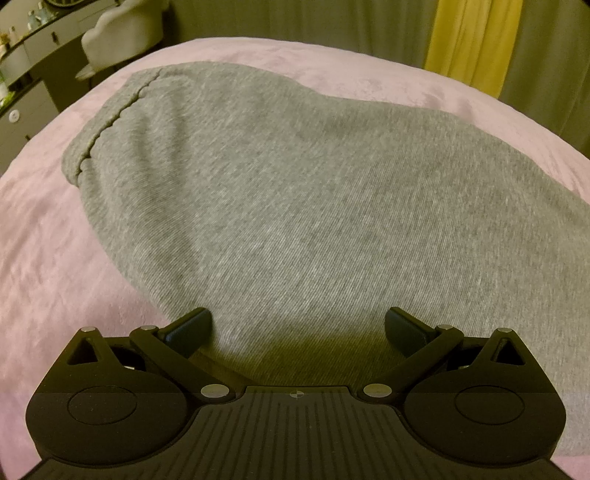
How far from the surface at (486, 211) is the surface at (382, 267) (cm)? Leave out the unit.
8.9
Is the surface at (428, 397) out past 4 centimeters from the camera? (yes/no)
yes
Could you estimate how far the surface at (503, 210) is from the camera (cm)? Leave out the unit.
15.1
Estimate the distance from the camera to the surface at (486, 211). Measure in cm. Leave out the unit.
15.3
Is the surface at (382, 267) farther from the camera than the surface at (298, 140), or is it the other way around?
surface at (298, 140)
